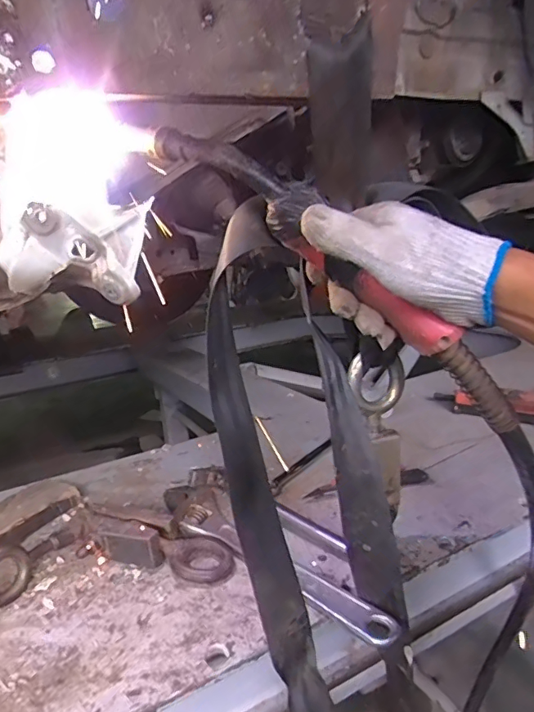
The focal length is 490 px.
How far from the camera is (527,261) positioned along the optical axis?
1.096 feet

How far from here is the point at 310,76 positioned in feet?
1.28

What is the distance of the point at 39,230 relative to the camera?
0.37m

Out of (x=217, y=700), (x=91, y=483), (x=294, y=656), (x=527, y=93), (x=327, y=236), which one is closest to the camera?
(x=327, y=236)

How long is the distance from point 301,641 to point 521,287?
0.35 metres

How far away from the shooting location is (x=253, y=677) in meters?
0.50

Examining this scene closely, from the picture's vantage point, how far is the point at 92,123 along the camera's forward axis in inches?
17.75

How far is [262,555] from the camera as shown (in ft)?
1.41

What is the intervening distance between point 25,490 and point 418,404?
0.74 meters

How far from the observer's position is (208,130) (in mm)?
806

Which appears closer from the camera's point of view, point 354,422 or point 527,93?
point 354,422

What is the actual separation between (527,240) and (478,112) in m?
0.29

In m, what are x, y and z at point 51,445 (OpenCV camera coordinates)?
(-1.093, 0.458, 2.425)

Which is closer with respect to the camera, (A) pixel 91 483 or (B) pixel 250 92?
(B) pixel 250 92

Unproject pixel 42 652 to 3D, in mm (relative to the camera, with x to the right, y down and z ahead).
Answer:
(-212, 280, 429)

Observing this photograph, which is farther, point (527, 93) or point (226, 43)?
point (527, 93)

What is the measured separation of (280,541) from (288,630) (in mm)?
83

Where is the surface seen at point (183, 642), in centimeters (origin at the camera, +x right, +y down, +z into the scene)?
(-7.9, 27.1, 43.5)

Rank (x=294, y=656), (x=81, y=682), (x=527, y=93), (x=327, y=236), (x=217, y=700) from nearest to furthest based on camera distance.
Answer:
(x=327, y=236) → (x=81, y=682) → (x=294, y=656) → (x=217, y=700) → (x=527, y=93)

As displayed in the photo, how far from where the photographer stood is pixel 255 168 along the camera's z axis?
377 mm

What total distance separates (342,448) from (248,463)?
8.7 cm

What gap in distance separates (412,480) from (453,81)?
2.492 ft

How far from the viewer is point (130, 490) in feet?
2.39
